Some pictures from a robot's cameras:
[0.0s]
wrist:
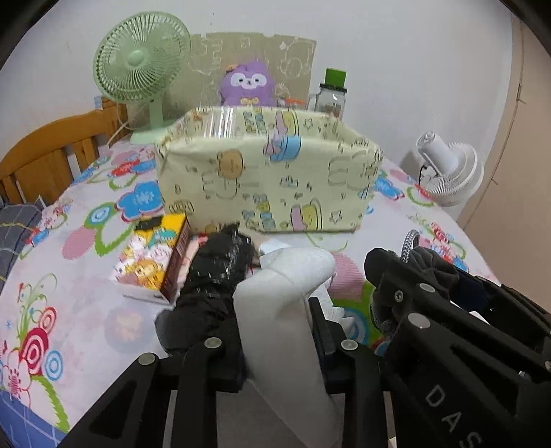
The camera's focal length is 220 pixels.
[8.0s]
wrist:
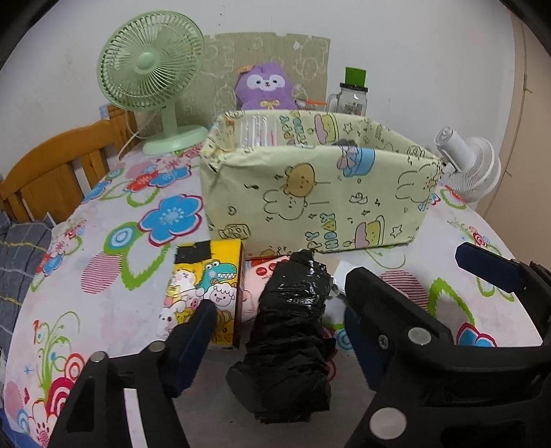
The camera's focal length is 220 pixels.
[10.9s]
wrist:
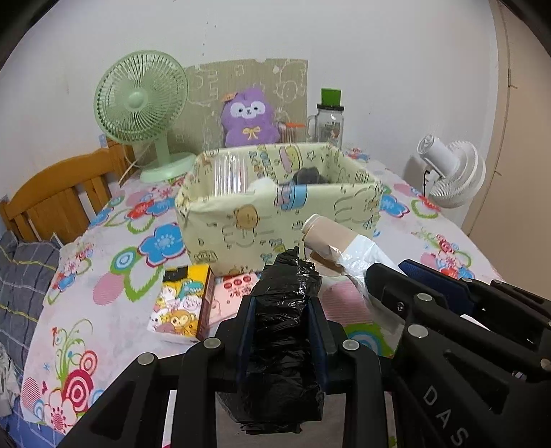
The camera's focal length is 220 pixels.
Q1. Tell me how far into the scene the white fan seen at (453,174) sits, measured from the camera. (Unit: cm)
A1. 58.3 cm

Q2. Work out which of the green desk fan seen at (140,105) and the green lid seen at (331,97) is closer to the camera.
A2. the green desk fan

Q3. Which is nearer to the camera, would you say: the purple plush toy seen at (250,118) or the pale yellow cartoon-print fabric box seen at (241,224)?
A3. the pale yellow cartoon-print fabric box

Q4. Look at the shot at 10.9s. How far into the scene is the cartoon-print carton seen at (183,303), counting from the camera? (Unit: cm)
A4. 16.7 cm

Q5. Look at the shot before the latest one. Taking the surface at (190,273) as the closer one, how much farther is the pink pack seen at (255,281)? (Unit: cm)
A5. 2.2 cm

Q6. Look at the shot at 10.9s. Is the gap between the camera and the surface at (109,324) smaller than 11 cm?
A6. no

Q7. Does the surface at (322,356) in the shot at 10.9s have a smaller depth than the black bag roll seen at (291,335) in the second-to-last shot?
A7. yes

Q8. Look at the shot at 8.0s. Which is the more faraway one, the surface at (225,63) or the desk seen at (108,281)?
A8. the surface at (225,63)

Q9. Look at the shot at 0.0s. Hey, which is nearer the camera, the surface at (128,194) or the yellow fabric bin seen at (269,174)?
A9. the yellow fabric bin seen at (269,174)

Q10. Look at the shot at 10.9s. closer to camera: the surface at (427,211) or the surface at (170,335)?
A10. the surface at (170,335)

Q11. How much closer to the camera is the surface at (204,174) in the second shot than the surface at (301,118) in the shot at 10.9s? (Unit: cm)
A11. 50.6 cm

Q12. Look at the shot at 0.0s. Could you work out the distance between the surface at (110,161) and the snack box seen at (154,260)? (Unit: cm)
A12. 37.5 cm

